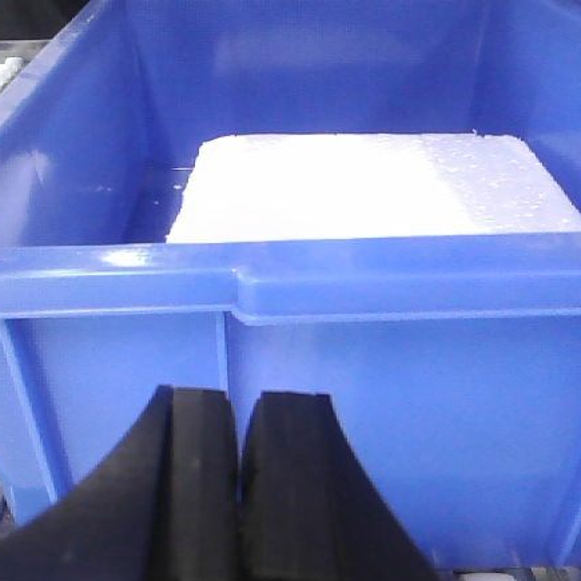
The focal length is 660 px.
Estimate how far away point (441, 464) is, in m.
0.25
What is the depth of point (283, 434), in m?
0.10
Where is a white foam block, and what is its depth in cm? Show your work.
Position in the image: (373, 188)
Endpoints: (184, 190), (553, 179)
Apparent span = sqrt((553 - 184)^2 + (190 - 179)^2) = 369 px
Actual span: about 24.5 cm
Depth = focal length * actual span / apparent span = 660 * 24.5 / 369 = 43.8 cm
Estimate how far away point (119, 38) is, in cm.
53.1
